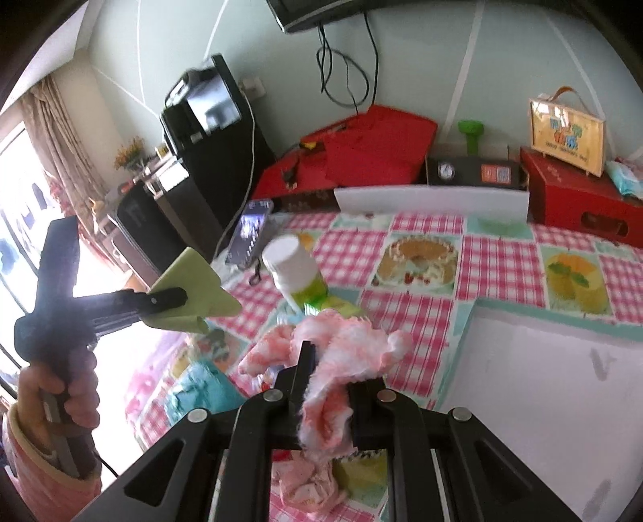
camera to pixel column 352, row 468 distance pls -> It's 17.8 centimetres away.
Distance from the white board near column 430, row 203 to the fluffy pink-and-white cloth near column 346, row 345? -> roughly 40.5 centimetres
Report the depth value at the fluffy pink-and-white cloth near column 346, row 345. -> I'd estimate 10.1 centimetres.
